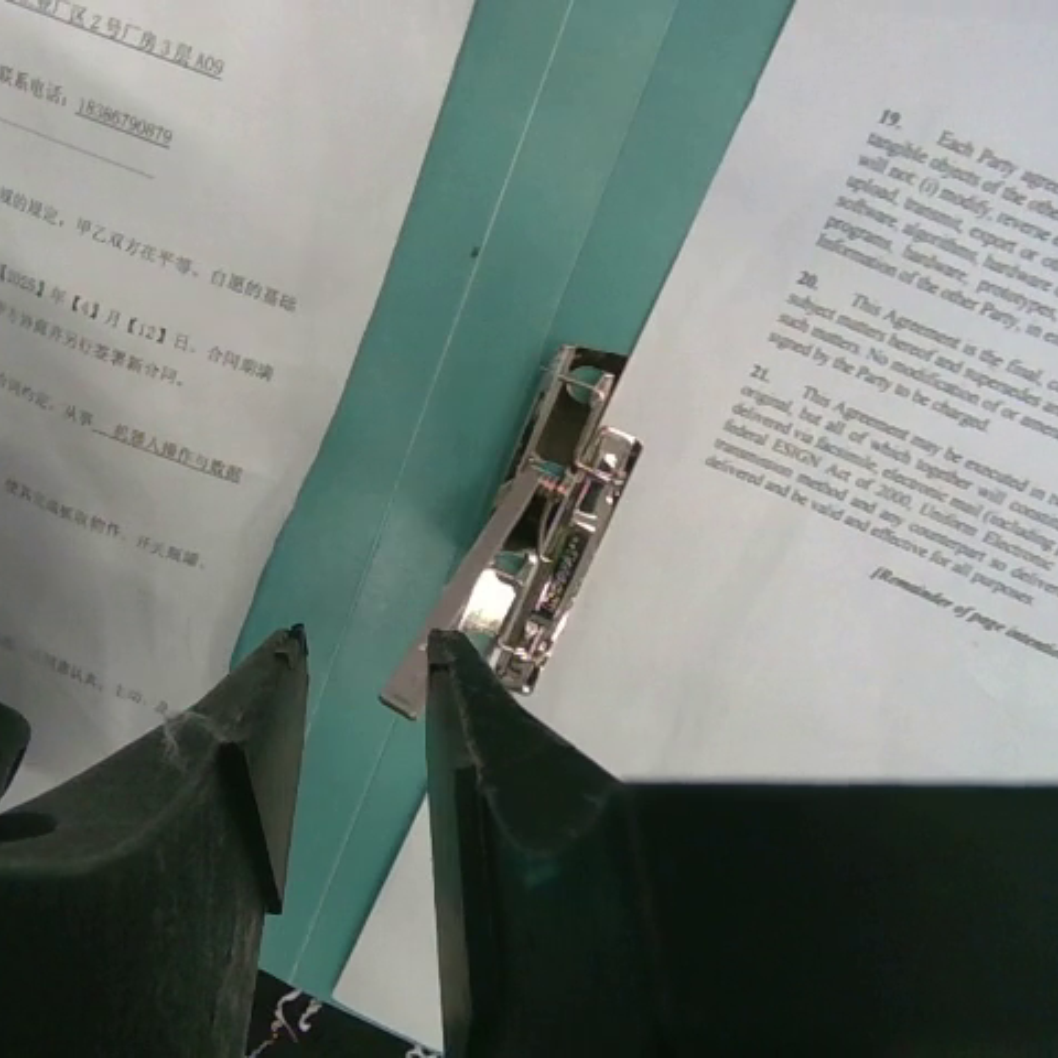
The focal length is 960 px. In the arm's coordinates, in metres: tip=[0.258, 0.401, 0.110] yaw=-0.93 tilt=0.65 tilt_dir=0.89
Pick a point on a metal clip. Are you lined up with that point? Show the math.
Metal clip: at (508, 596)
Where the gripper would land if lowered vertically: (438, 524)
Error right in the image ~ 0.018 m
Error up in the image ~ -0.015 m
Image right, in the arm's axes = (cos(yaw), sin(yaw)) = (cos(-0.93), sin(-0.93)) = (0.598, -0.802)
Image up, in the arm's axes = (-sin(yaw), cos(yaw)) = (0.802, 0.598)
Move = error right * image right + error up * image up = 0.018 * (0.598, -0.802) + (-0.015) * (0.802, 0.598) = (-0.001, -0.023) m
New position = tip + move = (0.258, 0.401) + (-0.001, -0.023) = (0.257, 0.378) m
Distance to move = sqrt((-0.001)**2 + (-0.023)**2) = 0.023 m
Lined up (within 0.02 m)? 0.023 >= 0.02, so no
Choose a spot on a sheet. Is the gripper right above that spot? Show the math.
Sheet: at (80, 188)
Where the gripper would land if lowered vertically: (438, 524)
Error right in the image ~ -0.084 m
Error up in the image ~ 0.079 m
Image right, in the arm's axes = (cos(yaw), sin(yaw)) = (cos(-0.93), sin(-0.93)) = (0.598, -0.802)
Image up, in the arm's axes = (-sin(yaw), cos(yaw)) = (0.802, 0.598)
Move = error right * image right + error up * image up = -0.084 * (0.598, -0.802) + 0.079 * (0.802, 0.598) = (0.013, 0.115) m
New position = tip + move = (0.258, 0.401) + (0.013, 0.115) = (0.271, 0.516) m
Distance to move = sqrt(0.013**2 + 0.115**2) = 0.116 m
Lined up (within 0.02 m)? 0.116 >= 0.02, so no
